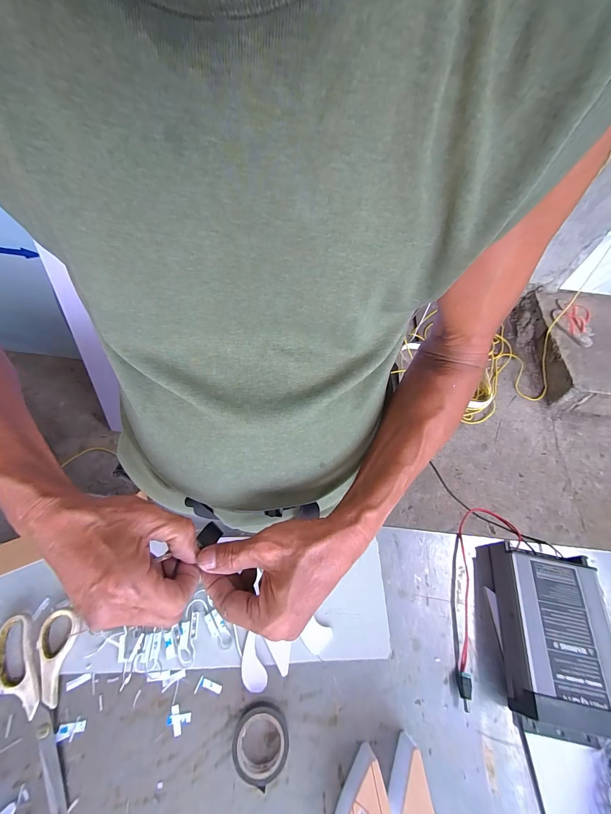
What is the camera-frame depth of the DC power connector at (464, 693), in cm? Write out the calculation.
Edges: (463, 671), (467, 712)
Real size across the line of sight: about 4.8 cm
Size in the image = sqrt((467 - 463)^2 + (712 - 671)^2) = 41 px
Focal length: about 310 px
Distance = focal length * real size / size in the image = 310 * 4.8 / 41 = 36.3 cm
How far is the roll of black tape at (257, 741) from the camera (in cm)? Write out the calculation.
Edges: (272, 703), (249, 785)
Real size across the line of sight: about 8.9 cm
Size in the image = sqrt((272 - 249)^2 + (785 - 703)^2) = 85 px
Distance = focal length * real size / size in the image = 310 * 8.9 / 85 = 32.5 cm
